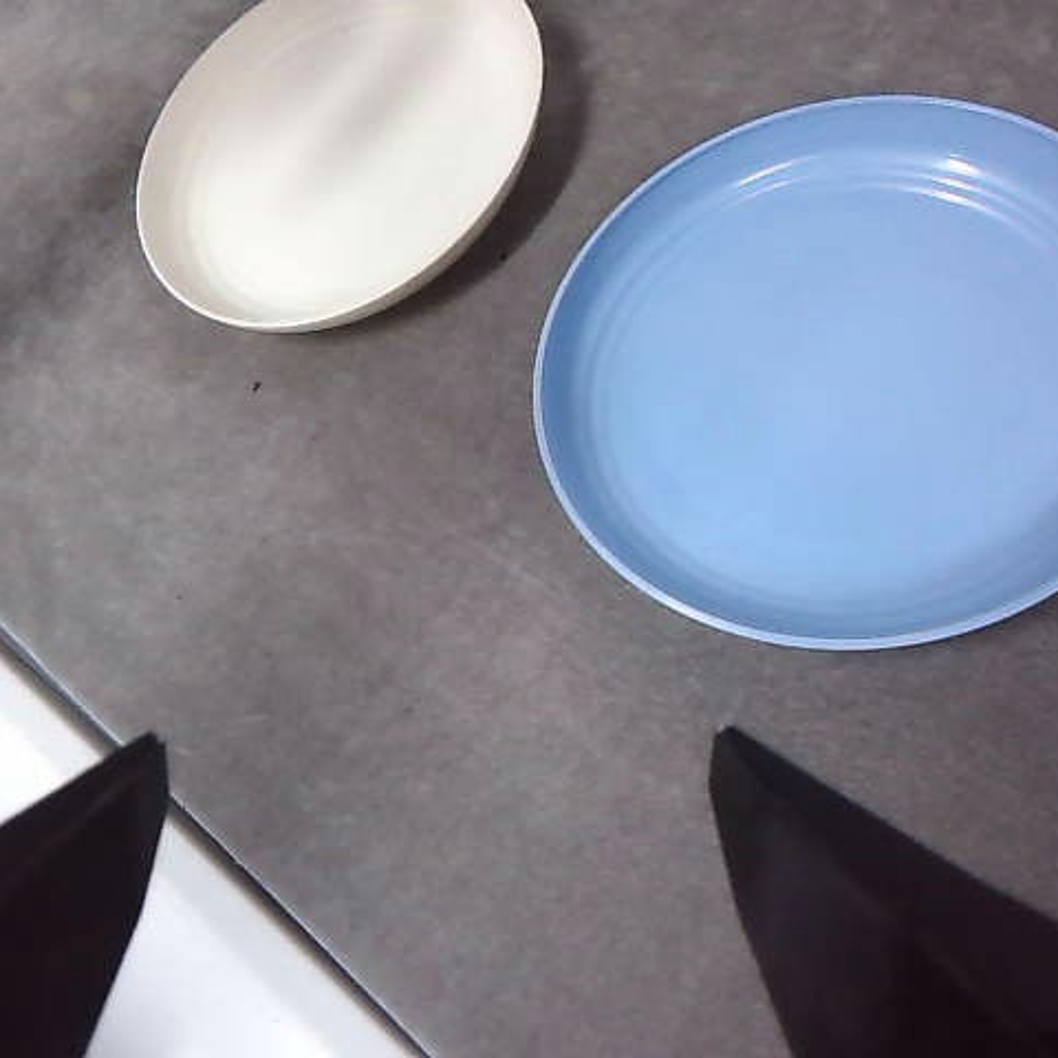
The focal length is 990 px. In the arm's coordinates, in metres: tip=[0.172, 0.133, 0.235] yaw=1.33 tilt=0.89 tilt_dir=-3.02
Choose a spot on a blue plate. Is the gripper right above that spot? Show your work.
Blue plate: at (840, 364)
Going straight down, the gripper lands at: (718, 910)
Gap right in the picture ≈ 0.061 m
Gap up in the picture ≈ 0.174 m
Picture right, in the arm's axes = (cos(yaw), sin(yaw)) = (cos(1.33), sin(1.33)) = (0.238, 0.971)
Picture up, in the arm's axes = (-sin(yaw), cos(yaw)) = (-0.971, 0.238)
Move = gap right * picture right + gap up * picture up = 0.061 * (0.238, 0.971) + 0.174 * (-0.971, 0.238) = (-0.154, 0.101) m
Target = tip + move = (0.172, 0.133) + (-0.154, 0.101) = (0.018, 0.234) m
Length of the move = sqrt((-0.154)^2 + 0.101^2) = 0.184 m
Lined up (within 0.02 m)? 0.184 >= 0.02, so no
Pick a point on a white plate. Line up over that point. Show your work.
White plate: at (344, 155)
Going straight down, the gripper lands at: (718, 910)
Gap right in the picture ≈ -0.129 m
Gap up in the picture ≈ 0.326 m
Picture right, in the arm's axes = (cos(yaw), sin(yaw)) = (cos(1.33), sin(1.33)) = (0.238, 0.971)
Picture up, in the arm's axes = (-sin(yaw), cos(yaw)) = (-0.971, 0.238)
Move = gap right * picture right + gap up * picture up = -0.129 * (0.238, 0.971) + 0.326 * (-0.971, 0.238) = (-0.347, -0.048) m
Target = tip + move = (0.172, 0.133) + (-0.347, -0.048) = (-0.175, 0.085) m
Length of the move = sqrt((-0.347)^2 + (-0.048)^2) = 0.350 m
Lined up already (within 0.02 m)? 0.350 >= 0.02, so no
